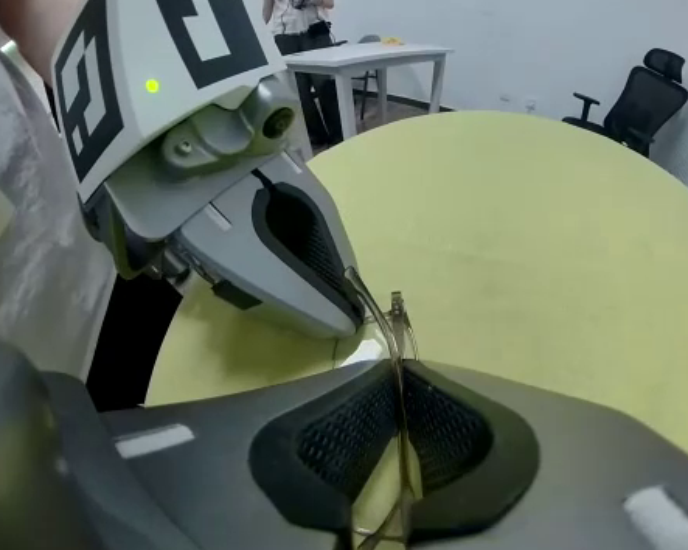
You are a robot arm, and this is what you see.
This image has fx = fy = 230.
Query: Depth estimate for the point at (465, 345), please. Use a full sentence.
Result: Measured from the camera, the point at (465, 345) is 13.9 centimetres away.
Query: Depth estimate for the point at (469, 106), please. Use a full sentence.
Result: Measured from the camera, the point at (469, 106) is 173.1 centimetres away.
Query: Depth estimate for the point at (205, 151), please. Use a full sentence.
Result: Measured from the camera, the point at (205, 151) is 8.1 centimetres away.
